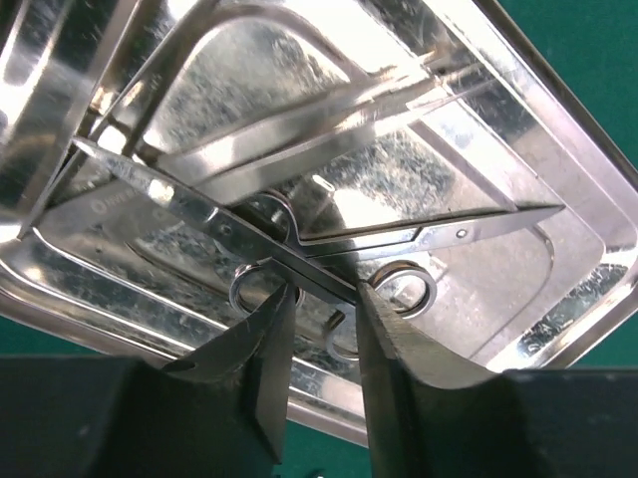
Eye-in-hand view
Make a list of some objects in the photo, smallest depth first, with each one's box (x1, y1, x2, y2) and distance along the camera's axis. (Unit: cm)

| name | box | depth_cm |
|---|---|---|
| silver surgical scissors | [38, 65, 491, 241] | 12.1 |
| silver surgical scissors | [75, 138, 562, 333] | 13.9 |
| silver surgical scissors | [323, 260, 438, 362] | 15.4 |
| silver metal tray | [0, 0, 638, 443] | 17.8 |

